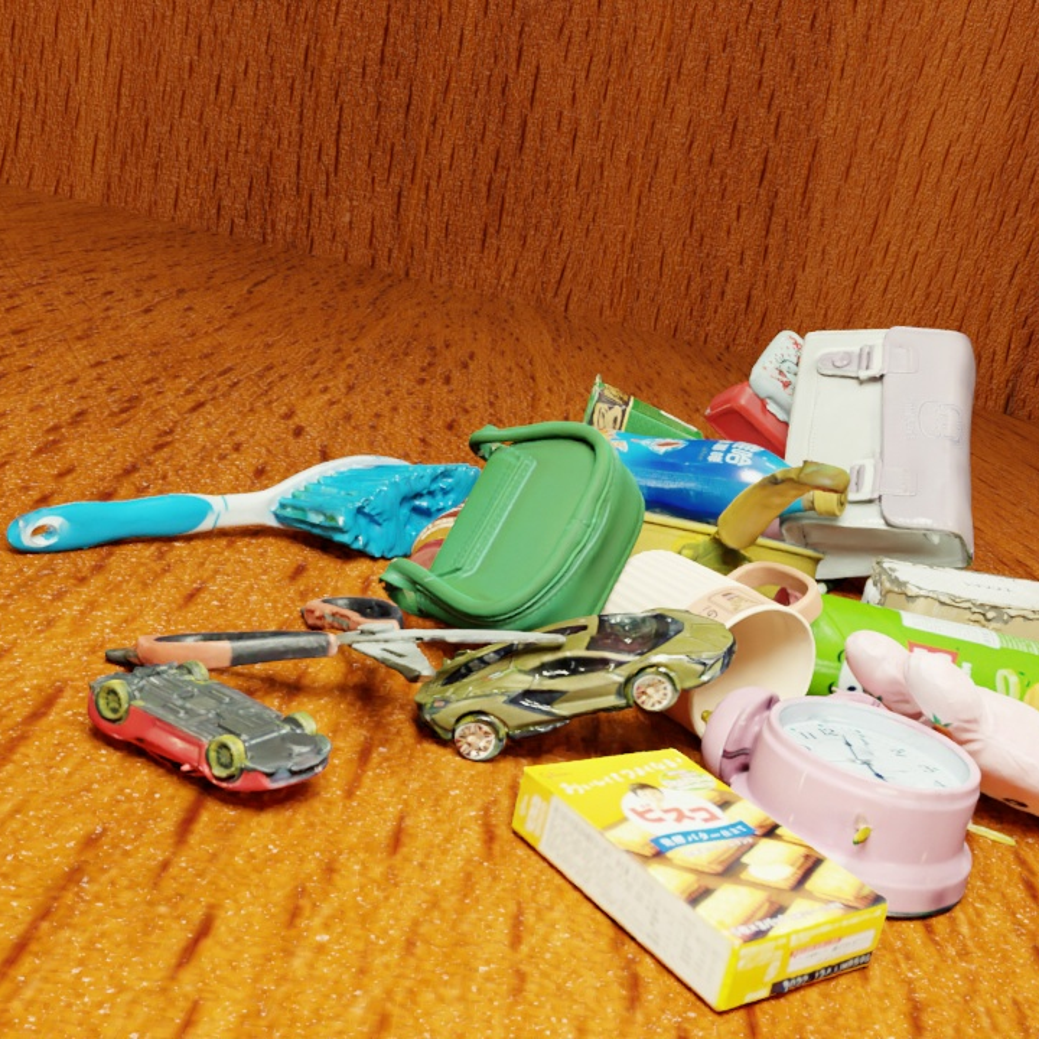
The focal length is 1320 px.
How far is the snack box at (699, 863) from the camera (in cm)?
54.1
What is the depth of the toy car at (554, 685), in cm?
64.3
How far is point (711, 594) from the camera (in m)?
0.697
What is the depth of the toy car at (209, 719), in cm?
54.9
